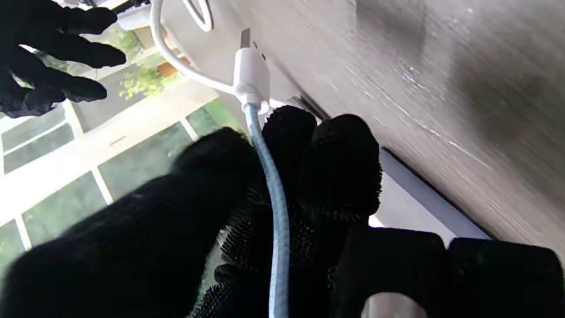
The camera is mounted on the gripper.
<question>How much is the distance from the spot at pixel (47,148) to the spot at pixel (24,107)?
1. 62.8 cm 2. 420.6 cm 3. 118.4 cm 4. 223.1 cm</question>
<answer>1.</answer>
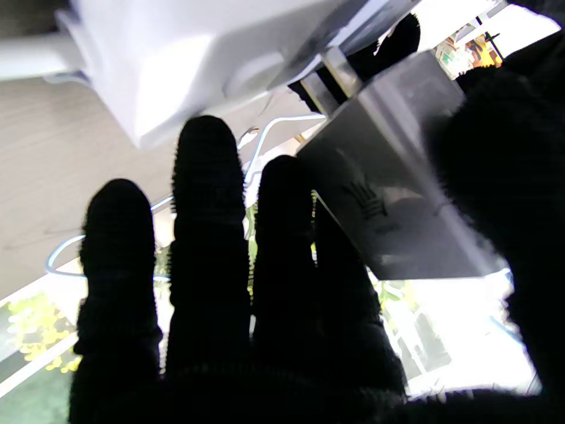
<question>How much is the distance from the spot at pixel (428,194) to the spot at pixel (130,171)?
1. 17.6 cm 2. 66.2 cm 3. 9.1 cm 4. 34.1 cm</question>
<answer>1.</answer>
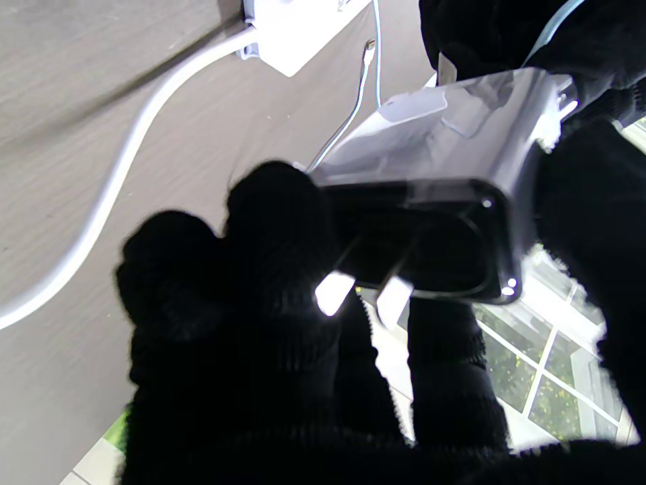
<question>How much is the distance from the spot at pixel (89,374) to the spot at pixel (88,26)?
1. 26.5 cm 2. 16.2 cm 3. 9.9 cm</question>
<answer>1.</answer>
